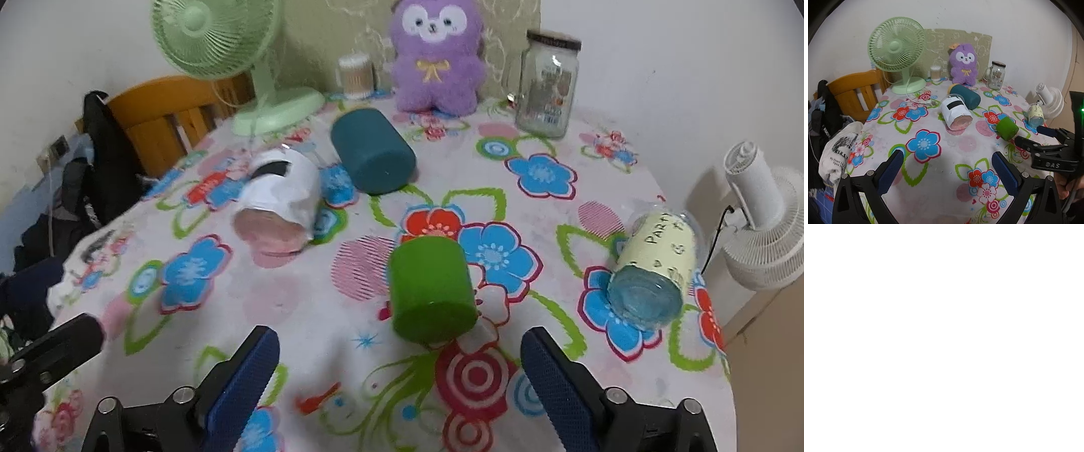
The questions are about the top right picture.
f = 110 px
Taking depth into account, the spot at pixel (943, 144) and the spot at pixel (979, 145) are 8.7 centimetres apart.
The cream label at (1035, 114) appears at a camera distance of 26.6 centimetres.
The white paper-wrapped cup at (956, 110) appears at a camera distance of 24.4 centimetres.
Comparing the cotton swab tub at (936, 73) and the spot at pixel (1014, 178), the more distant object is the cotton swab tub at (936, 73).
